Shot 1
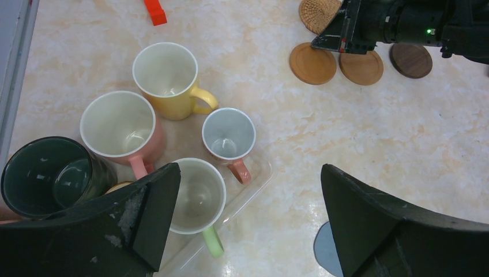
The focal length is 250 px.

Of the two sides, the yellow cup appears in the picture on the left.
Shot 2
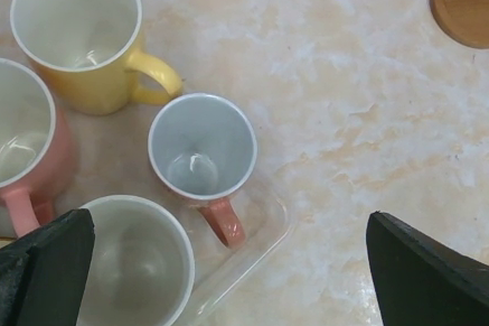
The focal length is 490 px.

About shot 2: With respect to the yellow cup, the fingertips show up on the right side of the frame.
